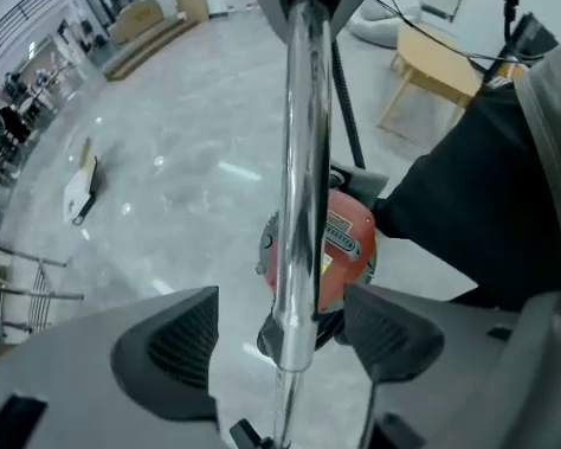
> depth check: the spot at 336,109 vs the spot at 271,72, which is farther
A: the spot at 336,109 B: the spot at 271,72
B
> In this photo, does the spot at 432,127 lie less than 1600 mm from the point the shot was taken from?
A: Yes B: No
A
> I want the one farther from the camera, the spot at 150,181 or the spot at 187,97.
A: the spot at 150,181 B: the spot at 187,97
B
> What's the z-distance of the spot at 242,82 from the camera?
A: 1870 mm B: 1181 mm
B
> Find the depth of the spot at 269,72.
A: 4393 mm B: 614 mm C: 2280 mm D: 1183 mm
D
